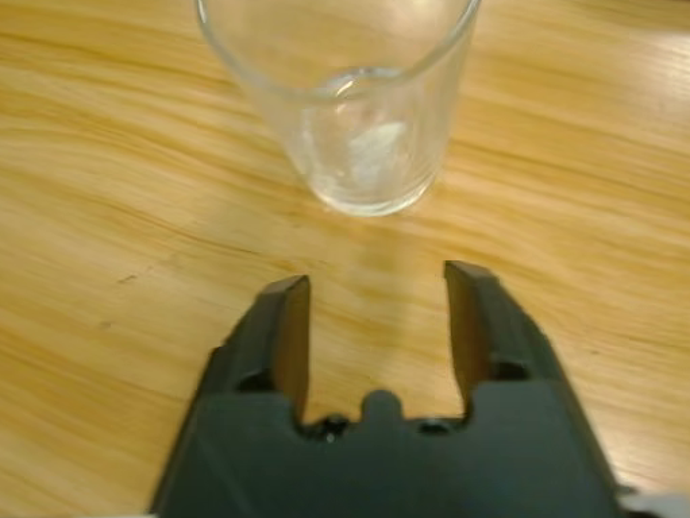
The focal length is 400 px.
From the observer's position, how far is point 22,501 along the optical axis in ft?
0.561

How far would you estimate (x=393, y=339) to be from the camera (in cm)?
16.1

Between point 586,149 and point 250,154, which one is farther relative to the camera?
point 250,154

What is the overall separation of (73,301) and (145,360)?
1.79 inches

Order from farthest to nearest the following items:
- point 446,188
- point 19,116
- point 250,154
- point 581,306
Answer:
point 19,116 > point 250,154 > point 446,188 > point 581,306

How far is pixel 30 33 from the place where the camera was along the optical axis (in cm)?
23.5

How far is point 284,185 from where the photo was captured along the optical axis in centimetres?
18.7

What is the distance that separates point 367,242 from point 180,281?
8.5cm

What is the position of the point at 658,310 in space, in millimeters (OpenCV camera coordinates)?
(122, 20, 145)

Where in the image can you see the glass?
(345, 73)

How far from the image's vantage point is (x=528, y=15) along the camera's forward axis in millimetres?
187

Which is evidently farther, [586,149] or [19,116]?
[19,116]

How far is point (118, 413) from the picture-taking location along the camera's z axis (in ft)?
0.569

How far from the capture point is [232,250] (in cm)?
18.3

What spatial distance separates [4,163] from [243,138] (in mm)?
124

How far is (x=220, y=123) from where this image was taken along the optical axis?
200 millimetres

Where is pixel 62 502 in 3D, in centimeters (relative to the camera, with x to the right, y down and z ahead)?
(-12.0, 10.4, 16.8)

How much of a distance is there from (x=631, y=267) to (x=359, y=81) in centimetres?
14.1
